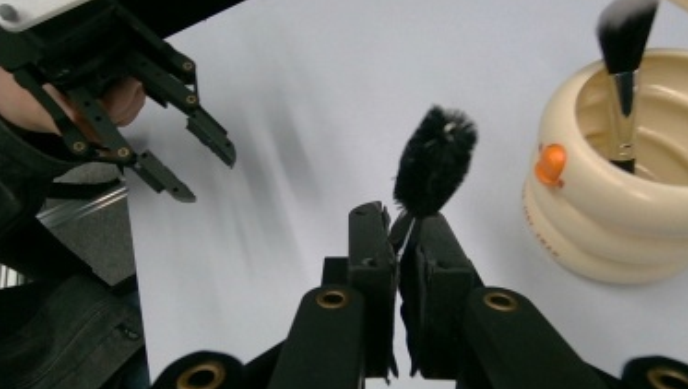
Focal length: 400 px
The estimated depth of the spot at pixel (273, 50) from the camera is 17 inches.
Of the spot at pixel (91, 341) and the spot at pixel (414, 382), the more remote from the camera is the spot at pixel (91, 341).
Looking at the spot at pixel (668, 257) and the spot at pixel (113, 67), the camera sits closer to the spot at pixel (668, 257).
